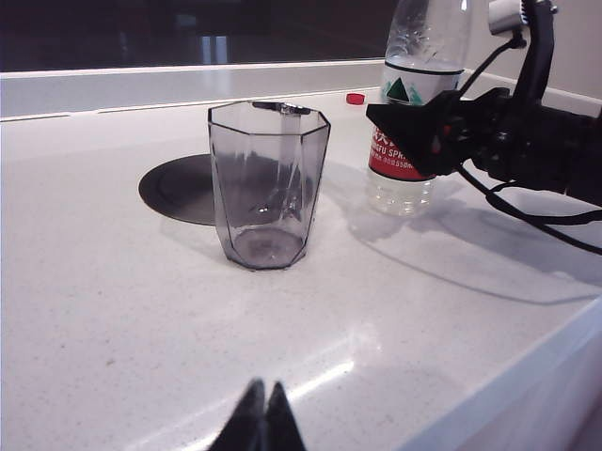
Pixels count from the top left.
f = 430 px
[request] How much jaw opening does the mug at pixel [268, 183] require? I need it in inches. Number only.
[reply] 3
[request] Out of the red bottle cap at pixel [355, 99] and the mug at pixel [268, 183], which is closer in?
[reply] mug
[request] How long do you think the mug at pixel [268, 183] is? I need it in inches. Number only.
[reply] 5
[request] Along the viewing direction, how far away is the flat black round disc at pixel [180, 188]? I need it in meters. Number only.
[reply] 0.41
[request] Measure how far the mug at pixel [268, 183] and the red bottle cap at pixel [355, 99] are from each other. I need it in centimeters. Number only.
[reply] 54
